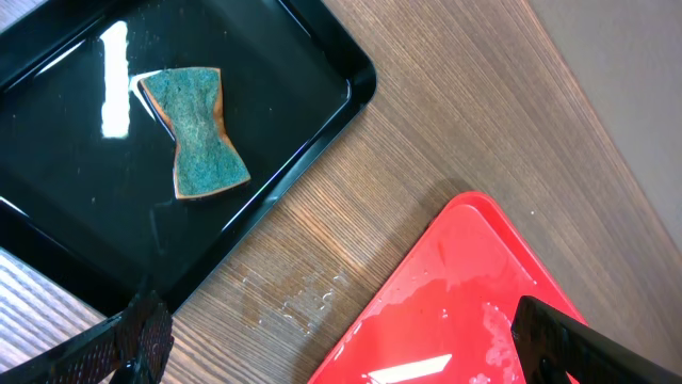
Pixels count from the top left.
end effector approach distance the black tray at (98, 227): 14 centimetres
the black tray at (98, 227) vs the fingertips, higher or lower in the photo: Higher
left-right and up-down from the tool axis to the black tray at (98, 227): Left 18 centimetres, down 6 centimetres
